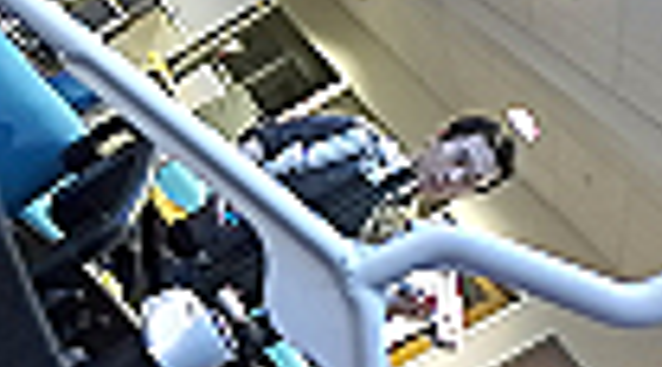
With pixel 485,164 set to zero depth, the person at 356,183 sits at -0.25 m.
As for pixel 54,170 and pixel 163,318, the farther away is pixel 54,170.
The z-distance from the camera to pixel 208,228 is 1.42 m.
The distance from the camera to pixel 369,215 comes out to 1.47 m.
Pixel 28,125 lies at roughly 1.21 m from the camera.
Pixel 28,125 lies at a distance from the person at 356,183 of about 0.77 m.
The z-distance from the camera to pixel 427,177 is 1.65 m.
